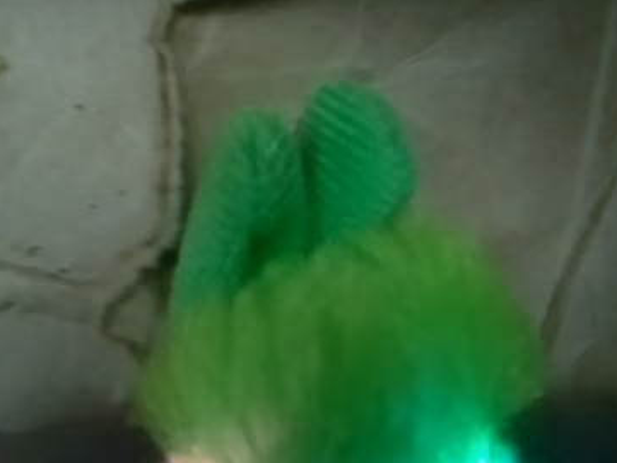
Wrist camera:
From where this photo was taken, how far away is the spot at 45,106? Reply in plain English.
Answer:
From where the picture was taken, the spot at 45,106 is about 6.3cm away.
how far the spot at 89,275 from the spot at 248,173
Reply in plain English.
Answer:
Measured point to point, the spot at 89,275 and the spot at 248,173 are 2.2cm apart.
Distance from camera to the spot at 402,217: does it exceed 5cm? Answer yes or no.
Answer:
yes
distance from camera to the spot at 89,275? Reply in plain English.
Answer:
The depth of the spot at 89,275 is 6.4cm.
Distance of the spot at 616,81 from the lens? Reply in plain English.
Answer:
From the lens, the spot at 616,81 is about 7.2cm away.
